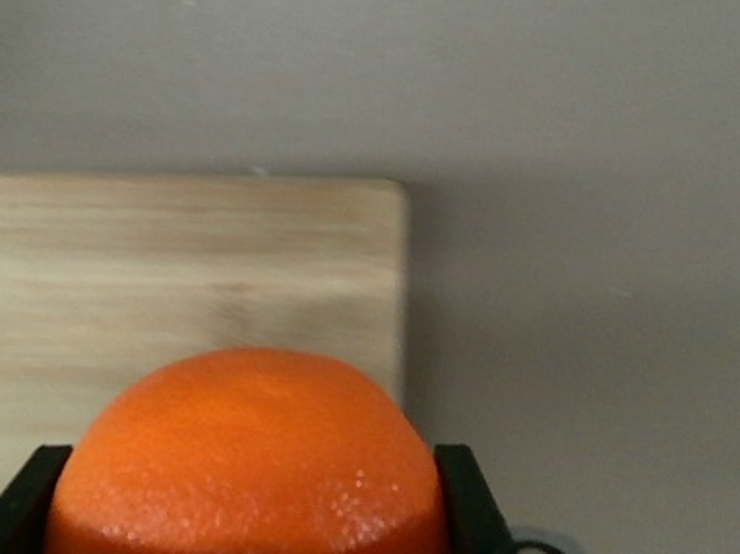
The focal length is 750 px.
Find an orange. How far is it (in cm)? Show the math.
Location: (248, 498)
Edge pixels: (55, 496), (440, 496)
Span in the image = 440 - 55 = 385 px
Actual span ≈ 7.0 cm
Distance from the camera = focal length · actual span / span in the image = 750 · 7.0 / 385 = 13.6 cm
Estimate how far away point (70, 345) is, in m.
0.259
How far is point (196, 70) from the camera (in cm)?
25.8
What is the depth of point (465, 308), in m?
0.270
